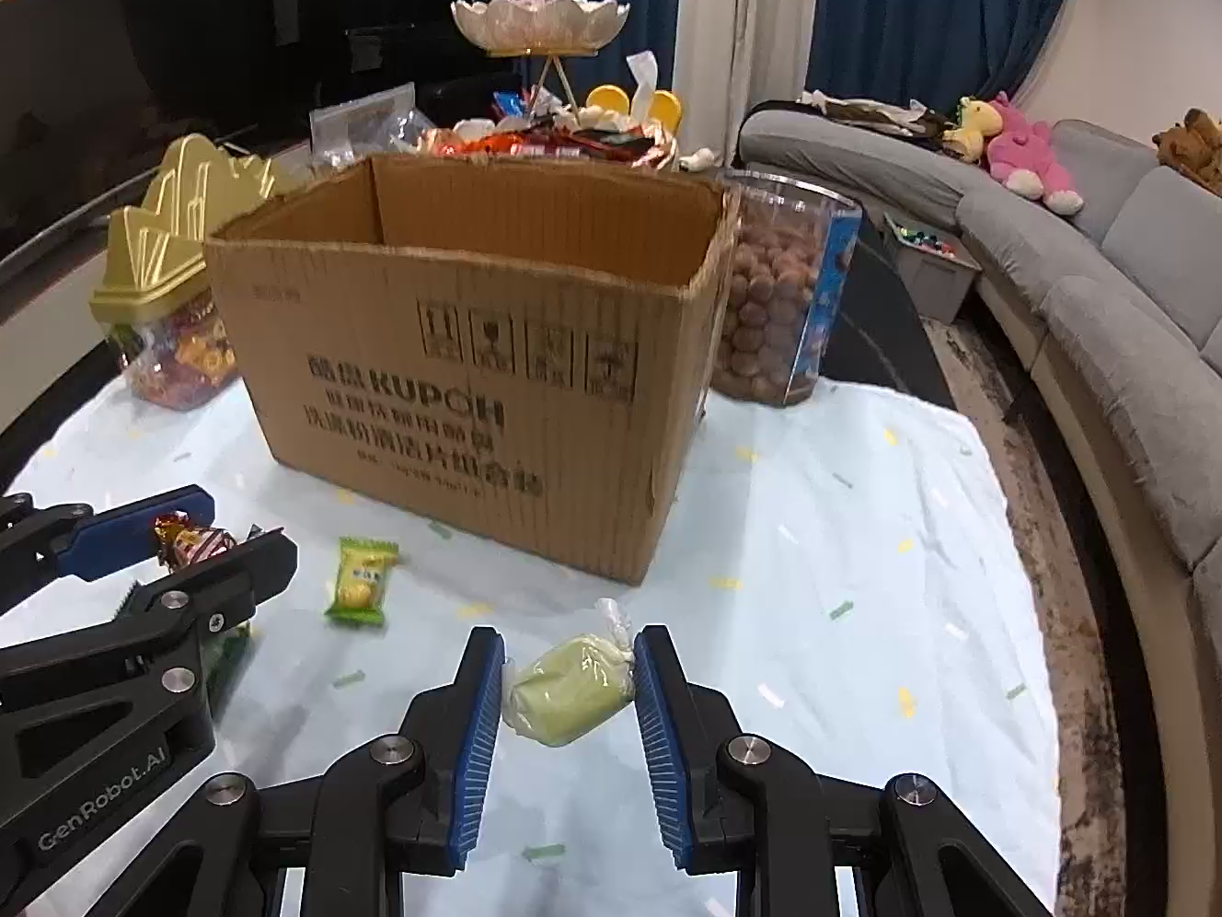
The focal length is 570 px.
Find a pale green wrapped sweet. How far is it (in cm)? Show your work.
Position in the image: (569, 695)
Endpoints: (550, 648), (603, 723)
Size in the image = sqrt((603 - 550)^2 + (723 - 648)^2) = 92 px
Physical size: about 1.9 cm
Depth = focal length * physical size / size in the image = 570 * 1.9 / 92 = 11.8 cm
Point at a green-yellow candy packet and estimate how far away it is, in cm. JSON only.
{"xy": [364, 580], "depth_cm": 24.5}
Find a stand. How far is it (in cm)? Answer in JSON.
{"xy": [541, 28], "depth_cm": 42.5}
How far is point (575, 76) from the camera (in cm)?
204.3
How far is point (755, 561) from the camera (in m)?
0.273
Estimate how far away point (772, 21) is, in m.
1.673
